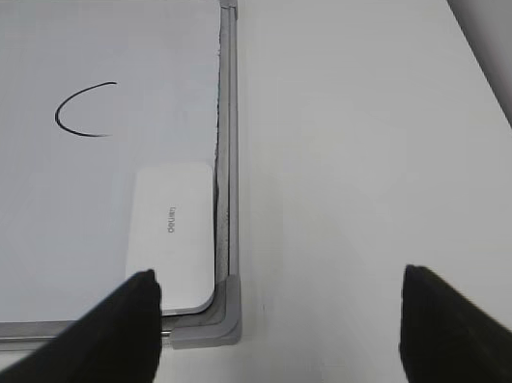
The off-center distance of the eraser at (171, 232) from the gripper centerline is 8 cm left.
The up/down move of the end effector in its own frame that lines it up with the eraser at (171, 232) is 10 cm down.
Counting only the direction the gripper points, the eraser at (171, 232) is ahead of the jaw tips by 22 cm.
